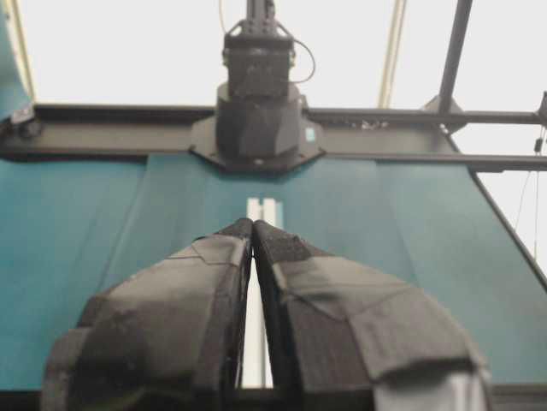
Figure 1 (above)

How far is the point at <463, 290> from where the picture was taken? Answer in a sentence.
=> From the viewpoint of this photo, the point at <463, 290> is 58.4cm away.
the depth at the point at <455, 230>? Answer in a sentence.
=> Looking through the camera, the point at <455, 230> is about 68.6cm away.
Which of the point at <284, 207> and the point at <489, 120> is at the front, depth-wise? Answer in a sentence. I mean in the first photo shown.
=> Of the point at <284, 207> and the point at <489, 120>, the shallower in depth is the point at <284, 207>.
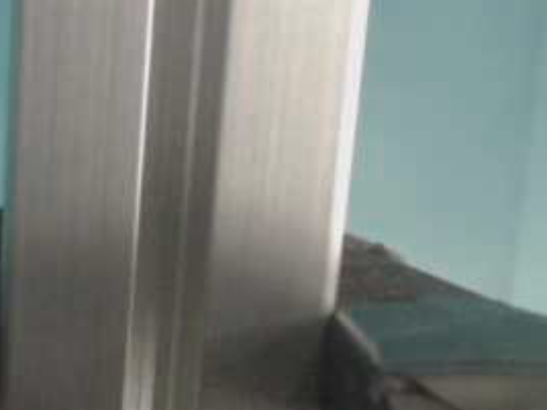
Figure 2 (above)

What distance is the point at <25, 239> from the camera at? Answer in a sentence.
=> Relative to the camera, the point at <25, 239> sits at a depth of 11.2cm.
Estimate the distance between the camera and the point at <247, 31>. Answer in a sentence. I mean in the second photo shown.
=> The distance from the camera to the point at <247, 31> is 11.0cm.
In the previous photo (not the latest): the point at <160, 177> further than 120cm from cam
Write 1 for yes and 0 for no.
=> 0
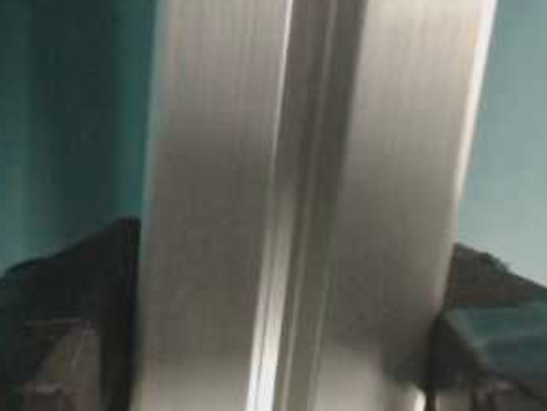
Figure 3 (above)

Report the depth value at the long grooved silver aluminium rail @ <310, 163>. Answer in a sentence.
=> From the lens, the long grooved silver aluminium rail @ <310, 163> is about 11.7cm away.
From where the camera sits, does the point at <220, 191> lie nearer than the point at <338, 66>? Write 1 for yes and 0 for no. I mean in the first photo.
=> 1
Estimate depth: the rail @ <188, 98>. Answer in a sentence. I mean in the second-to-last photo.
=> In camera coordinates, the rail @ <188, 98> has a depth of 11.3cm.
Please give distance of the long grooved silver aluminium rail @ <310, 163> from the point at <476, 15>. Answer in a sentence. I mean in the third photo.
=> The 3D distance between the long grooved silver aluminium rail @ <310, 163> and the point at <476, 15> comes to 2.1cm.
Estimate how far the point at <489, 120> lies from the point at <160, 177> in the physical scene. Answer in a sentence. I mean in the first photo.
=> A straight line from the point at <160, 177> to the point at <489, 120> would be 60.4cm long.
